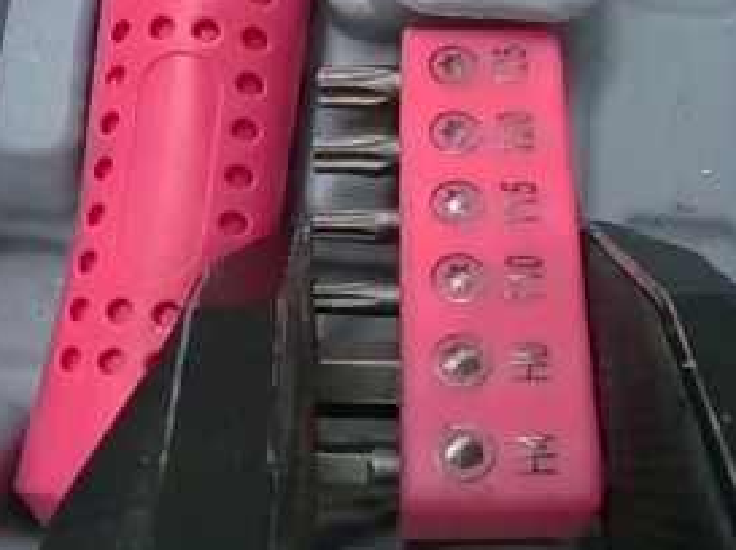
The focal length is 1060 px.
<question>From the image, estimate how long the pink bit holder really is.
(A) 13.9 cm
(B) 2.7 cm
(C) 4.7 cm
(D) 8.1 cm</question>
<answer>(C) 4.7 cm</answer>
